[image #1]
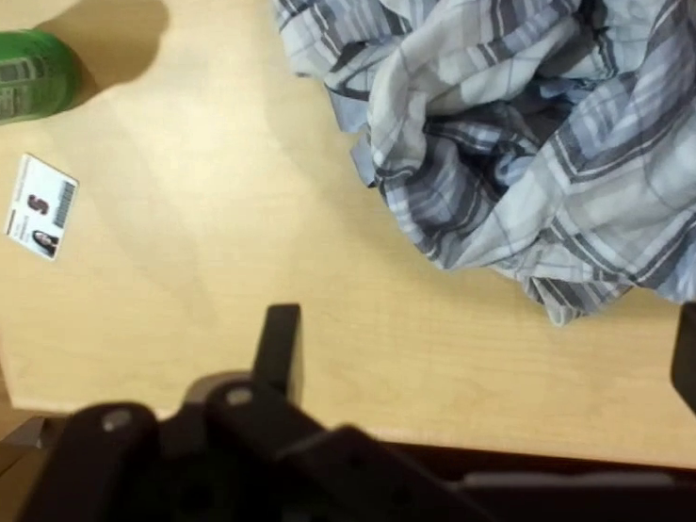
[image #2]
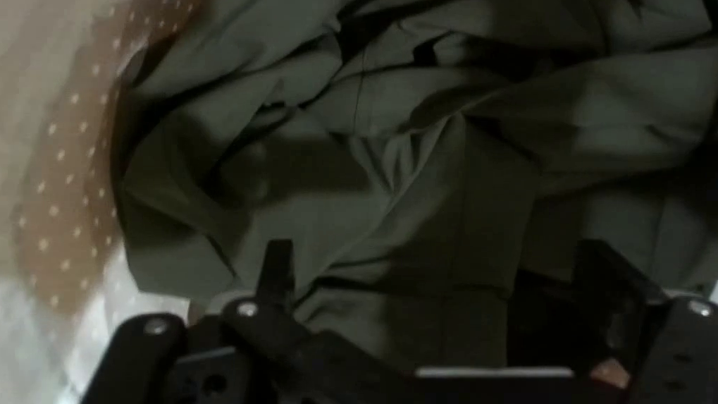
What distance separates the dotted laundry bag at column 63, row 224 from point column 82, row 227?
Approx. 1.3 cm.
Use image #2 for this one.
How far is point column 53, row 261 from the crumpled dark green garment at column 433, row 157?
Approx. 19.2 cm.
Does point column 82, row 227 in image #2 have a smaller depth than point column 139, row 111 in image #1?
Yes.
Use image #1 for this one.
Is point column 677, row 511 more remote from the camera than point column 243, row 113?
No.
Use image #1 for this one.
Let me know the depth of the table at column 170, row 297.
Approx. 61.3 cm.
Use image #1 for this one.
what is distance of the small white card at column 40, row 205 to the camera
Approx. 61.6 cm.
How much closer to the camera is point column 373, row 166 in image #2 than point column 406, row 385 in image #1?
29.9 cm.
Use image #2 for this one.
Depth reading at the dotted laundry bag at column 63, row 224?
Approx. 22.7 cm.
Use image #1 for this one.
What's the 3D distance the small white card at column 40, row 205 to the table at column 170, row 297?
Approx. 14.0 cm.
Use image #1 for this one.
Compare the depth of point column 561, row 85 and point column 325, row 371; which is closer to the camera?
Point column 561, row 85.
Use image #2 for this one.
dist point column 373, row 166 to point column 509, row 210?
Approx. 7.7 cm.
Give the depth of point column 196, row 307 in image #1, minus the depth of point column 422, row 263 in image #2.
32.2 cm.
